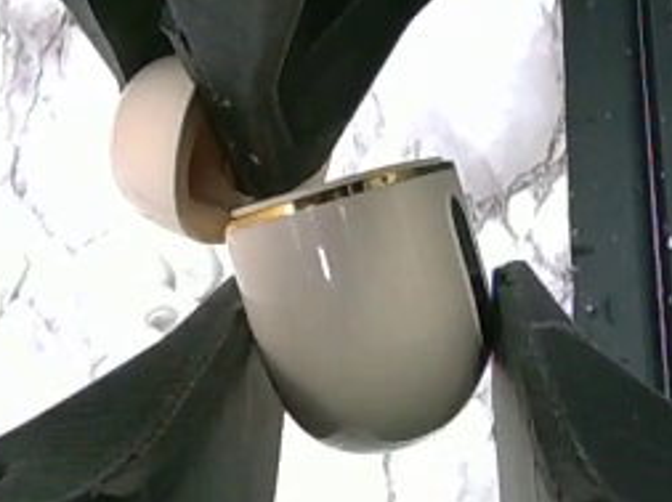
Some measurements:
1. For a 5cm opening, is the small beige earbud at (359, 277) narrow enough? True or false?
true
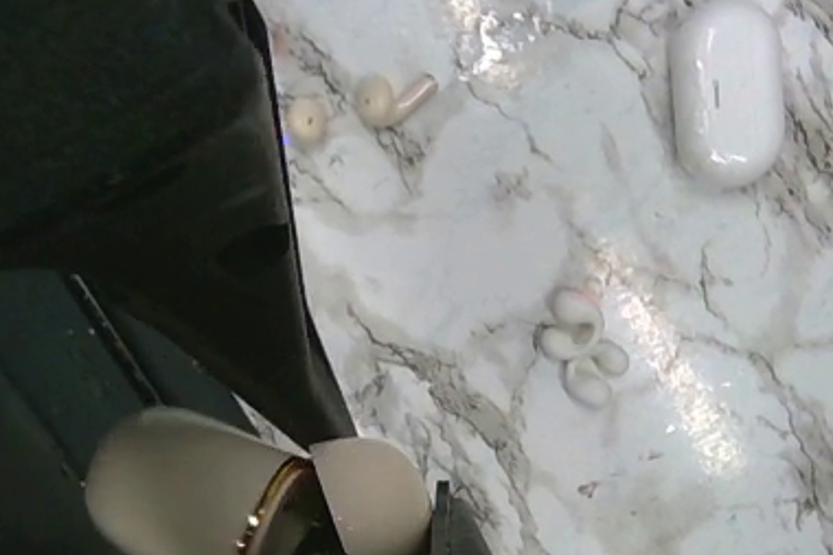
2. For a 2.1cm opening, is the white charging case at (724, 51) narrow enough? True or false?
false
